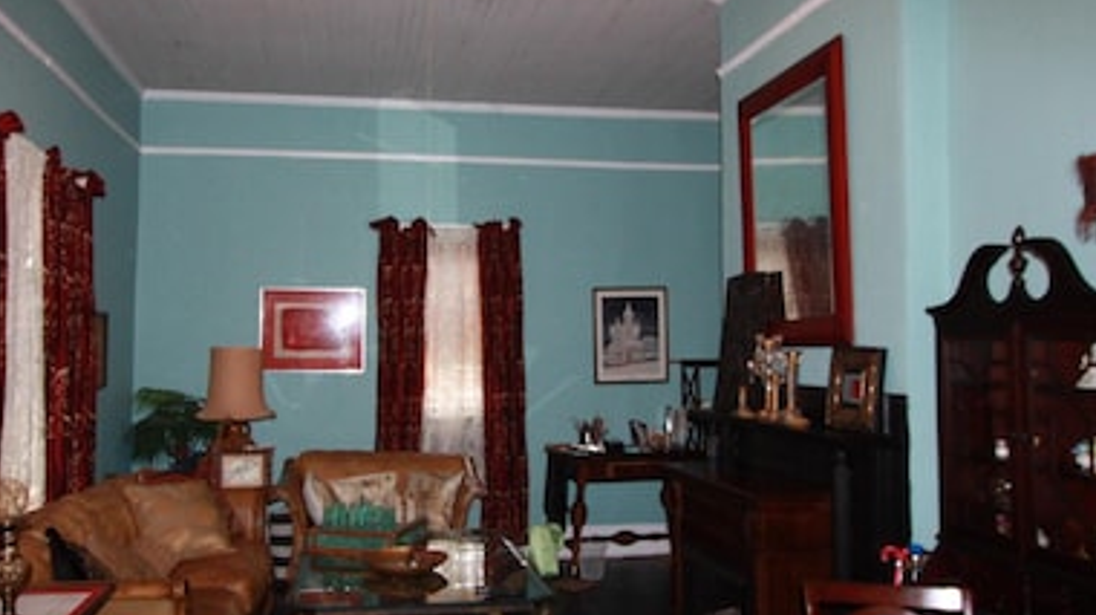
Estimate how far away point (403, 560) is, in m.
4.164
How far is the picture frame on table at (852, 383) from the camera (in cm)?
344.5
